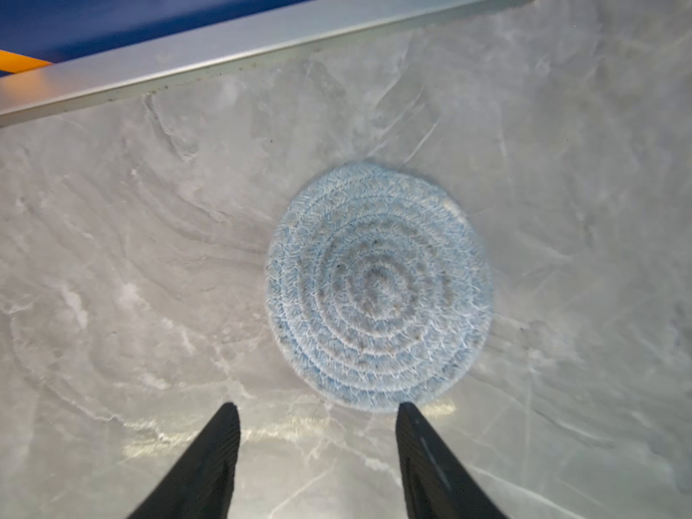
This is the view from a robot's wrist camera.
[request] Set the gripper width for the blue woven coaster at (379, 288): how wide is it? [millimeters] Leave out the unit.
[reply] 104
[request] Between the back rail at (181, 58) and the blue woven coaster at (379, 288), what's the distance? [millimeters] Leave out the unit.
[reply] 165
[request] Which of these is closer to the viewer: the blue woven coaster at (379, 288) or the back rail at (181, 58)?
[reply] blue woven coaster
